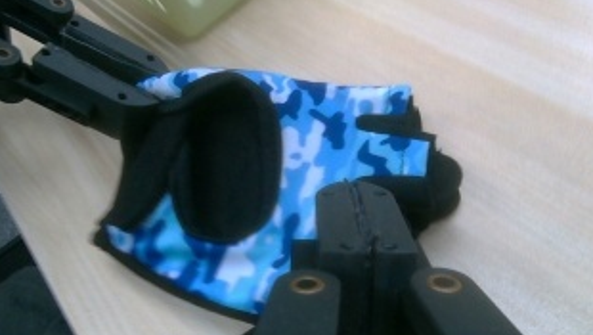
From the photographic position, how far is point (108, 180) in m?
0.198

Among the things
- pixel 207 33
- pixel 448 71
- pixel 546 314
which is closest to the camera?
pixel 546 314

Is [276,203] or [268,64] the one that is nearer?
[276,203]

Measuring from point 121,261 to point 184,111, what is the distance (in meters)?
0.059

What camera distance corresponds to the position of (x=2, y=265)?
42.4 centimetres

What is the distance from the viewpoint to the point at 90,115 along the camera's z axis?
15.4 cm

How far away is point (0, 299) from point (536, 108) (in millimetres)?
355

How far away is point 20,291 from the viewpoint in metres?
0.292

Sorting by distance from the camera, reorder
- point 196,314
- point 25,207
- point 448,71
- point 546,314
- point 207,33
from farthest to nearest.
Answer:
point 207,33 → point 25,207 → point 448,71 → point 196,314 → point 546,314

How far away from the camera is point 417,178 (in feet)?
0.371

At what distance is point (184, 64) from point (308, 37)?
0.069 m

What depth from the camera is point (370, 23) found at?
209 mm

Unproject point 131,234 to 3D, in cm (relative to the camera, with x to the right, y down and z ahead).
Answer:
(-5.9, 2.4, 14.9)

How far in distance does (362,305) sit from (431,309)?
0.052 ft

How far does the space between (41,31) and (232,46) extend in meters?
0.090

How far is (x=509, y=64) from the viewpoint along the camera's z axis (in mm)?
174

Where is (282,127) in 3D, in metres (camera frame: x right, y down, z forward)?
(-0.005, -0.015, 0.154)

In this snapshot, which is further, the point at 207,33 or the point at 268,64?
the point at 207,33

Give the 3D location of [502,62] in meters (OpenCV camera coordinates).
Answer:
(0.088, -0.045, 0.176)

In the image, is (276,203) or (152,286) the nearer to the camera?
(276,203)

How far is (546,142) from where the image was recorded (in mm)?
151

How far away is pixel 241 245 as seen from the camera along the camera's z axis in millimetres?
142

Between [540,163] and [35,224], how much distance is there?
8.54 inches
